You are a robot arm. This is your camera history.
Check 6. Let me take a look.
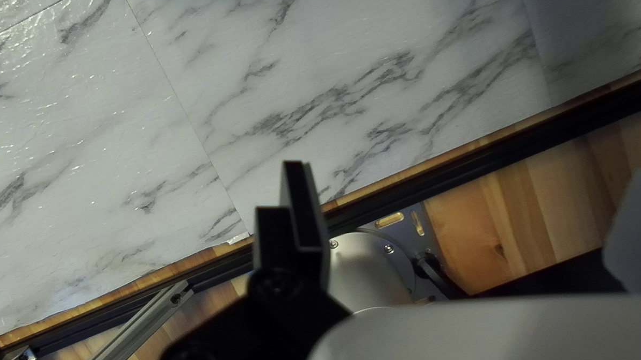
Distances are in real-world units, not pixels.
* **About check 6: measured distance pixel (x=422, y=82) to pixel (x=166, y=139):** 24 cm
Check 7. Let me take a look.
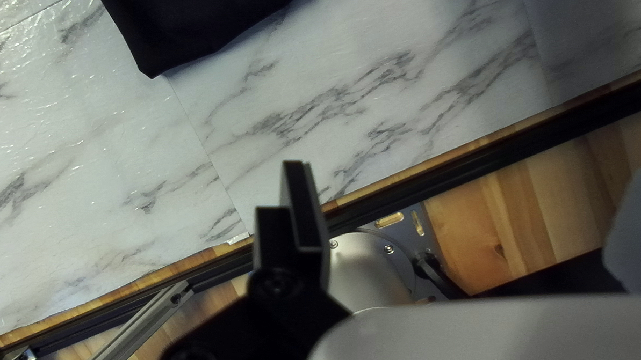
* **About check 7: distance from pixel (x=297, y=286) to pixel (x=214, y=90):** 42 cm
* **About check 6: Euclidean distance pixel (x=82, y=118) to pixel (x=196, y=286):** 20 cm
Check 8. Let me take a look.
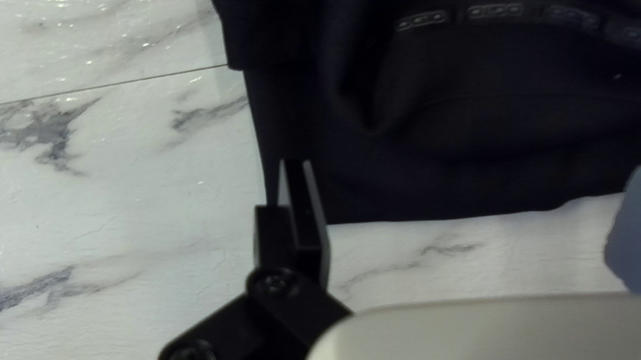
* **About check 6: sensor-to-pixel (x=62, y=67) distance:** 48 cm
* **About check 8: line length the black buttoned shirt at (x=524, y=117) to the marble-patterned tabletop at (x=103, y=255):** 27 cm
